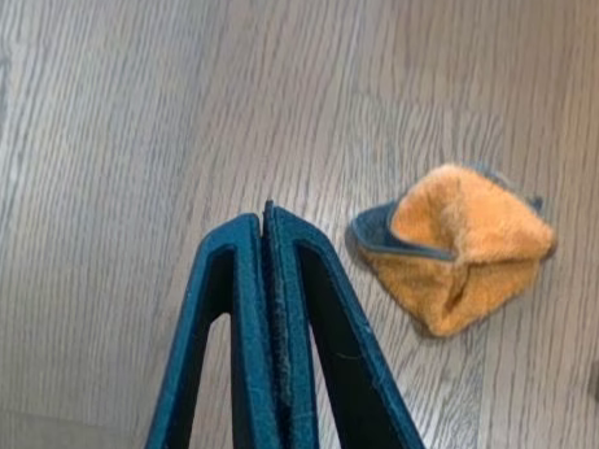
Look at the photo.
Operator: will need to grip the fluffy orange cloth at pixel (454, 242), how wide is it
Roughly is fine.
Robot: 0.12m
